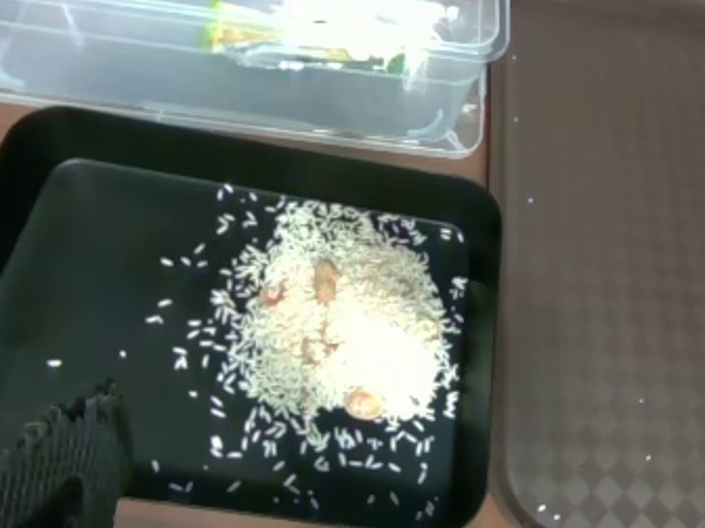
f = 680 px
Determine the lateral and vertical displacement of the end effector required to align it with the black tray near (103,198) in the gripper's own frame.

It's 19.3 centimetres to the left and 11.3 centimetres down in the gripper's frame.

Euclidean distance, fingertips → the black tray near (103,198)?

Around 35.0 centimetres, I'd say.

